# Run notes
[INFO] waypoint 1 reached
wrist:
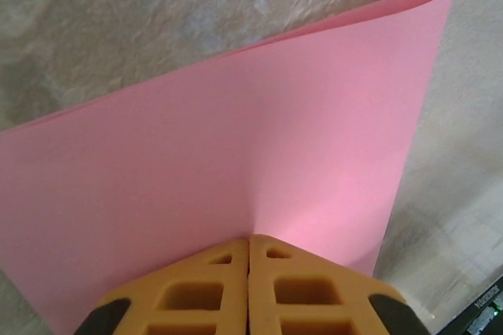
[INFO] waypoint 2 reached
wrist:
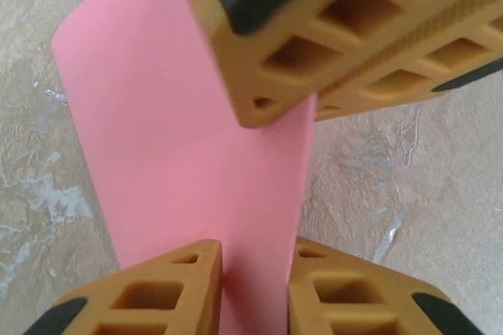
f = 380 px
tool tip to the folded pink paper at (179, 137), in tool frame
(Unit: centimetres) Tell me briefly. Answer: Shift 2 centimetres to the left, 1 centimetre up and 3 centimetres forward.
